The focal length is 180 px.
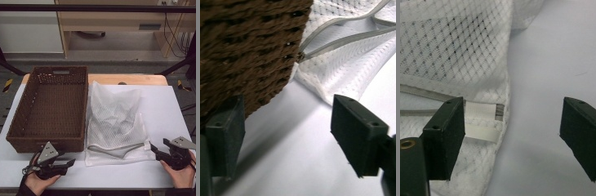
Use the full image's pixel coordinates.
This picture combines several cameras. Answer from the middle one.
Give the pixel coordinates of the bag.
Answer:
[351,53]

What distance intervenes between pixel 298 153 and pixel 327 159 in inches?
0.85

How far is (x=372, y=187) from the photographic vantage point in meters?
0.128

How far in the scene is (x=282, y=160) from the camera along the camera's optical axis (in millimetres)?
124

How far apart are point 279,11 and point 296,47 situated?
4.0cm

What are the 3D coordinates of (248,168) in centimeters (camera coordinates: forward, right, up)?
(11.5, -3.3, -4.7)

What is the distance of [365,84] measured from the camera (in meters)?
0.192

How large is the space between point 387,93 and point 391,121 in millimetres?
33

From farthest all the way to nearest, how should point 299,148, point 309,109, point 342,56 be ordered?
point 342,56
point 309,109
point 299,148

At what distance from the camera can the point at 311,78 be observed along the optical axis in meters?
0.177

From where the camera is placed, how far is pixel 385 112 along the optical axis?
17.9 centimetres

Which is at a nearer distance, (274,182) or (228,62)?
(228,62)

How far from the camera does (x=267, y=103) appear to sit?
148 mm

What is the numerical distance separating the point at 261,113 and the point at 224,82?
0.182 ft

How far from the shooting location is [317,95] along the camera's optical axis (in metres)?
0.168

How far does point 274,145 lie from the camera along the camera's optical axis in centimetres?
12.9

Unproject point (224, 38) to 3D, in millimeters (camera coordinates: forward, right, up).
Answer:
(73, -32, 26)

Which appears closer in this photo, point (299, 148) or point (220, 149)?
point (220, 149)
